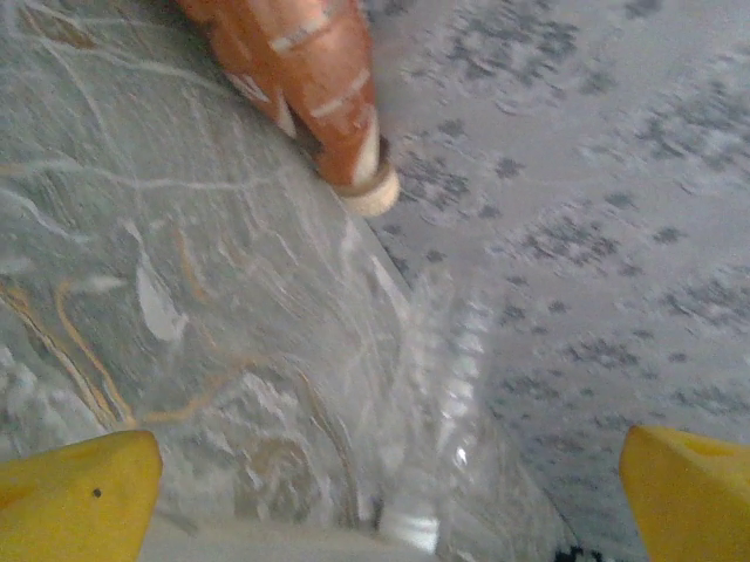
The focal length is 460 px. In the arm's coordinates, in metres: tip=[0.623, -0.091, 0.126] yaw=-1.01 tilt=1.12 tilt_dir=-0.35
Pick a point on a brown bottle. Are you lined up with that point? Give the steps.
Brown bottle: pixel (295, 55)
Where the gripper would land if lowered straight down: (122, 414)
Gap right in the image ≈ 0.020 m
Gap up in the image ≈ 0.117 m
Image right, in the arm's axes = (cos(yaw), sin(yaw)) = (cos(-1.01), sin(-1.01)) = (0.532, -0.847)
Image up, in the arm's axes = (-sin(yaw), cos(yaw)) = (0.847, 0.532)
Move = gap right × image right + gap up × image up = 0.020 × (0.532, -0.847) + 0.117 × (0.847, 0.532) = (0.110, 0.045) m
Target = tip + move = (0.623, -0.091) + (0.110, 0.045) = (0.733, -0.046) m
Length of the move = √(0.110² + 0.045²) = 0.119 m
Lined up (within 0.02 m)? 0.119 ≥ 0.02, so no
